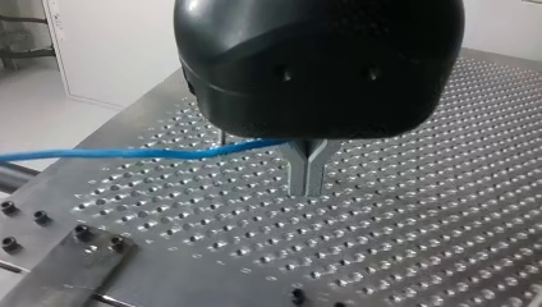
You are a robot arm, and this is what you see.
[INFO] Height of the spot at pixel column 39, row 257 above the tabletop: 0 mm.
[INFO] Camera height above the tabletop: 242 mm.
